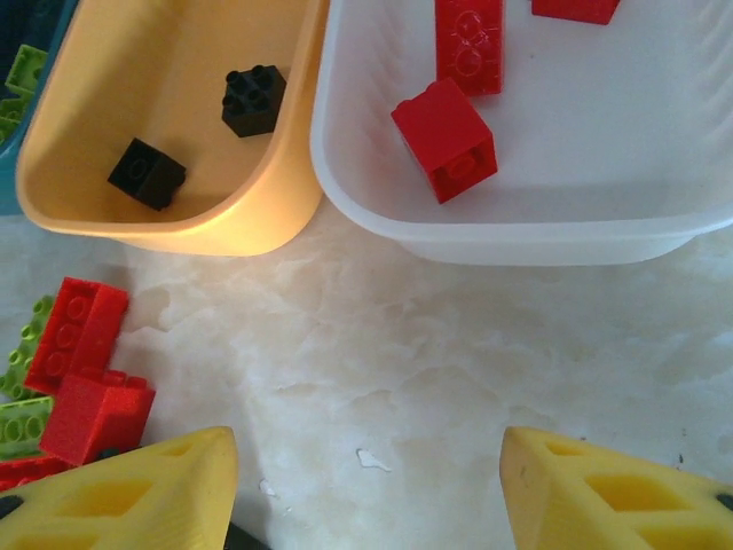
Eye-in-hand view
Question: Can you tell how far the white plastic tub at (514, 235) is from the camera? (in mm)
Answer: 139 mm.

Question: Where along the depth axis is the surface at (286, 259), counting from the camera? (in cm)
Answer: 24.2 cm.

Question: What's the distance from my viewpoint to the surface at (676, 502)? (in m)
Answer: 0.064 m.

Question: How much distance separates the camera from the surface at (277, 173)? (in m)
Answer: 0.185 m.

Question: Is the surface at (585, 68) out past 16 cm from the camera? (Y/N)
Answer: Y.

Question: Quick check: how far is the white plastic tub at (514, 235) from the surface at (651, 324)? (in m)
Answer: 0.084 m.

